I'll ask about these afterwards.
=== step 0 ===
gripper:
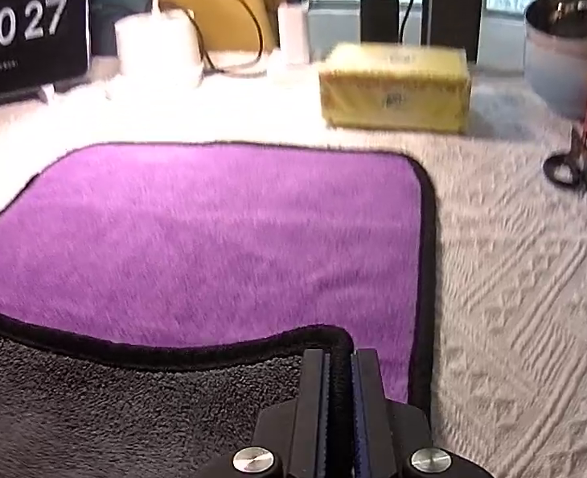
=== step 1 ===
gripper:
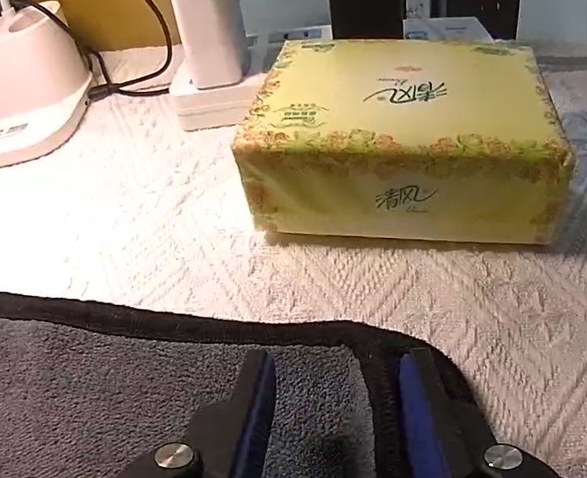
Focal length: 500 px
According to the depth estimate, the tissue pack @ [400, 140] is 0.16 m from the camera.
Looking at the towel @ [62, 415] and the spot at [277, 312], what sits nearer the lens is the towel @ [62, 415].
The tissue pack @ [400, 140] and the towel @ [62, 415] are 0.15 m apart.
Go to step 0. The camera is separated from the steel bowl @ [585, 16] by 0.37 m.
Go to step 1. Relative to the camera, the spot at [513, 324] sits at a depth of 0.16 m.
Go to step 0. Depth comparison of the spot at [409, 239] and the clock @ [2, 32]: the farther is the clock @ [2, 32].
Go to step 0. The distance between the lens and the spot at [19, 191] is 0.34 m.
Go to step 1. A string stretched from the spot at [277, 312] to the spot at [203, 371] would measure 0.04 m.
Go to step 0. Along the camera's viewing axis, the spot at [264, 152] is 0.36 m out.
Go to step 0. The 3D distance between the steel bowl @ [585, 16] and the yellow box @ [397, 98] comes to 0.21 m.
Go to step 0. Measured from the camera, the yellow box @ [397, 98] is 0.37 m away.
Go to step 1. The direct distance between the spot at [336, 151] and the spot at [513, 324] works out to 0.09 m.
